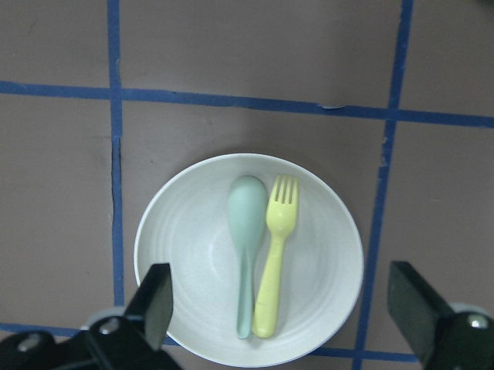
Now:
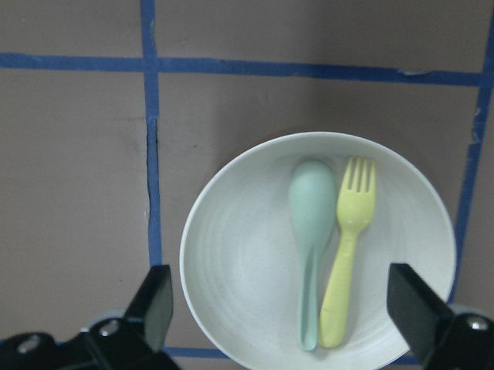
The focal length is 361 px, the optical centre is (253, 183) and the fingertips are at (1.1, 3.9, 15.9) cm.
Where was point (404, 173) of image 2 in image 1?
[321, 189]
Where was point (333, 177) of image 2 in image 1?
[265, 190]
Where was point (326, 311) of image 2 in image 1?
[259, 305]
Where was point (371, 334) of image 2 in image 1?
[299, 326]
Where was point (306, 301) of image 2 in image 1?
[242, 295]
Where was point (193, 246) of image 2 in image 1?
[147, 245]
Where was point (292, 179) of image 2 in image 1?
[231, 191]
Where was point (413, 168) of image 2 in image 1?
[327, 187]
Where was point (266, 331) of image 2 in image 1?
[209, 321]
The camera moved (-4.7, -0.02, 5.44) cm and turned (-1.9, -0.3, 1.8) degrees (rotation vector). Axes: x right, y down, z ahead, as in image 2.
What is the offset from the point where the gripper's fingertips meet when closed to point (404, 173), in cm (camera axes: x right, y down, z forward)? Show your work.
Match in image 1: (321, 189)
Lens distortion: small
Corrected for the turn = (321, 189) rotated by (1.9, 0.3, -1.8) degrees = (323, 175)
Disparity in x = 323 - 404 = -81 px
Pixels from centre = 323 - 253 = 70 px
Depth = (focal length * move right - pixels from centre * move ahead) / disparity = (361 * (-4.7) - 70 * 5.44) / (-81) = (-1696.7 - 380.8) / (-81) = -2077.5 / (-81) = 25.6 cm
Right of the camera = (x - centre x) * depth / focal length = (404 - 253) * 25.6 / 361 = 10.7 cm
Down from the camera = (y - centre y) * depth / focal length = (173 - 183) * 25.6 / 361 = -0.7 cm
From the fingertips = (right, down, depth) - fingertips = (10.7, -0.7, 25.6) - (1.1, 3.9, 15.9) = (9.6, -4.6, 9.7) cm
Would the fingertips close on that exact spot? no
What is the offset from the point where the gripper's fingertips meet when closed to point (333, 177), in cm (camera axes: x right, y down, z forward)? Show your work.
Match in image 1: (265, 190)
Lens distortion: small
Corrected for the turn = (265, 190) rotated by (1.9, 0.3, -1.8) degrees = (267, 178)
Disparity in x = 267 - 333 = -66 px
Pixels from centre = 267 - 253 = 14 px
Depth = (focal length * move right - pixels from centre * move ahead) / disparity = (361 * (-4.7) - 14 * 5.44) / (-66) = (-1696.7 - 76.16) / (-66) = -1772.86 / (-66) = 26.9 cm
Right of the camera = (x - centre x) * depth / focal length = (333 - 253) * 26.9 / 361 = 6.0 cm
Down from the camera = (y - centre y) * depth / focal length = (177 - 183) * 26.9 / 361 = -0.4 cm
From the fingertips = (right, down, depth) - fingertips = (6.0, -0.4, 26.9) - (1.1, 3.9, 15.9) = (4.9, -4.3, 11.0) cm
Would the fingertips close on that exact spot? no
